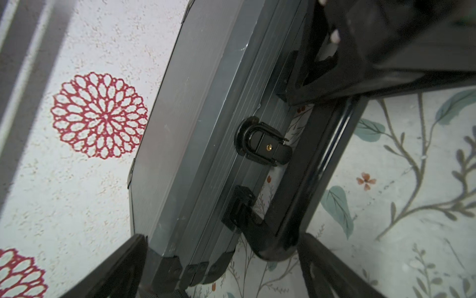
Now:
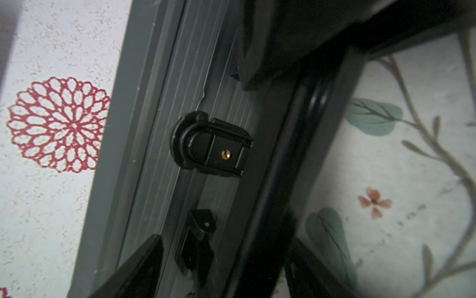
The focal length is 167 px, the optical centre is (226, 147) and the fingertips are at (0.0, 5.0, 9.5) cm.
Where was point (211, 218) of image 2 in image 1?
[251, 192]
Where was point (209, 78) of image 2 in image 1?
[263, 94]
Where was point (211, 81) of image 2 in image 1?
[266, 96]
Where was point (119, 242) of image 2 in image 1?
[194, 201]
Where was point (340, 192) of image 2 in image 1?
[345, 175]
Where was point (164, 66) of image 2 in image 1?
[241, 86]
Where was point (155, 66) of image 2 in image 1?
[237, 86]
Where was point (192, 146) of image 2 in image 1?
[251, 139]
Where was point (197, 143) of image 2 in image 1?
[253, 137]
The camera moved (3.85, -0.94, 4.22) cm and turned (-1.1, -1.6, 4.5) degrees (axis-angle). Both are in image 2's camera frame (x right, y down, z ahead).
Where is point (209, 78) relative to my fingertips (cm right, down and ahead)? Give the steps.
In image 1: (263, 94)
Lens distortion: small
Without the rotation = (263, 94) rotated by (1.1, 1.6, -4.5) degrees = (264, 87)
Shift in x = 264 − 209 = 55 px
Pixels from centre = 264 − 226 = 38 px
Depth = (focal length × move right − pixels from centre × move ahead) / shift = (167 × 3.85 − 38 × 4.22) / 55 = (642.95 − 160.36) / 55 = 482.59 / 55 = 8.8 cm
Right of the camera ≈ -0.9 cm
Down from the camera ≈ -3.4 cm
Offset = (right, down, depth) − fingertips = (-0.9, -3.4, 8.8) − (0.0, 5.0, 9.5) = (-0.9, -8.4, -0.7) cm
Between the fingers? no
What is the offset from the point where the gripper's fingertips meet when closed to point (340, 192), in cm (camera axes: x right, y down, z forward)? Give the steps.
In image 1: (345, 175)
Lens distortion: small
Without the rotation = (345, 175) rotated by (1.1, 1.6, -4.5) degrees = (354, 162)
Shift in y = 162 − 192 = -30 px
Pixels from centre = 162 − 147 = 15 px
Depth = (focal length × move down − pixels from centre × move ahead) / shift = (167 × (-0.94) − 15 × 4.22) / (-30) = (-156.98 − 63.3) / (-30) = -220.28 / (-30) = 7.3 cm
Right of the camera ≈ 5.0 cm
Down from the camera ≈ 1.8 cm
Offset = (right, down, depth) − fingertips = (5.0, 1.8, 7.3) − (0.0, 5.0, 9.5) = (5.0, -3.2, -2.2) cm
Between the fingers? no
